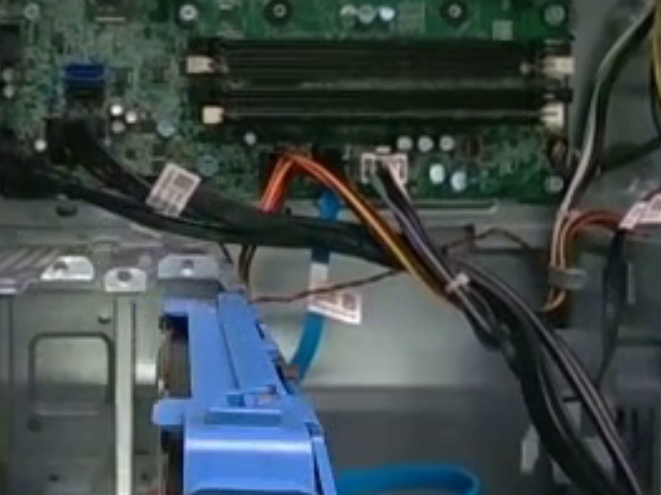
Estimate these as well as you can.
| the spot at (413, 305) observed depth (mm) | 461 |
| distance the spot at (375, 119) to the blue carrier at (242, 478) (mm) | 312 |
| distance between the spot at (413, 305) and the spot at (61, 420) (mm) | 164 |
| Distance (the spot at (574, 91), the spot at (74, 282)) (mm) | 260 |
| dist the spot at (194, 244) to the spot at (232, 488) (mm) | 283 |
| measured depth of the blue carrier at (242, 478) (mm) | 126 |
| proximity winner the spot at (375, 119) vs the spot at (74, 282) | spot at (74, 282) |
